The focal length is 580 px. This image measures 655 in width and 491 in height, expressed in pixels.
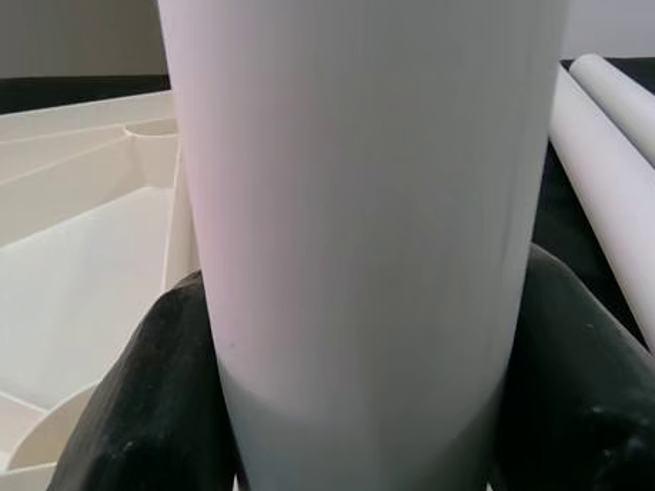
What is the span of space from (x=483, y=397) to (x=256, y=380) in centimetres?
2.5

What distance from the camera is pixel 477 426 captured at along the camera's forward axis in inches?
2.58

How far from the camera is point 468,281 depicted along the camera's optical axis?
0.06 m

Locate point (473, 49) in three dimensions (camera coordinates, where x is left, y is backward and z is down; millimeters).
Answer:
(-13, -51, -18)

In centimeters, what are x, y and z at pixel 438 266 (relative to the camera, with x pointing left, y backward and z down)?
(-1.0, -5.5, 0.2)

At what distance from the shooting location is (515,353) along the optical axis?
0.07 m

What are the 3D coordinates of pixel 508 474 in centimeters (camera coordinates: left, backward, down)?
(-2.1, -6.9, 2.7)

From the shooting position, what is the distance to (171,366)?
0.06m

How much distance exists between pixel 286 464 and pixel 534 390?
0.093 ft

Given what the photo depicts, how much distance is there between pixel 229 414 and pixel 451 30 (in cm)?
4.9

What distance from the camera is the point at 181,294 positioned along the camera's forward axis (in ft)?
0.24

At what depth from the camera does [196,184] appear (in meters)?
0.06

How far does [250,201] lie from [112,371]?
1.13 inches

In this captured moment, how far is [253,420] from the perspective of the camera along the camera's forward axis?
64 millimetres

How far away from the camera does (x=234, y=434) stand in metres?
0.07

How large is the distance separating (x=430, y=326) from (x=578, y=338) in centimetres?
1.7

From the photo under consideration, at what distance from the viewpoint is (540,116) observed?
56mm
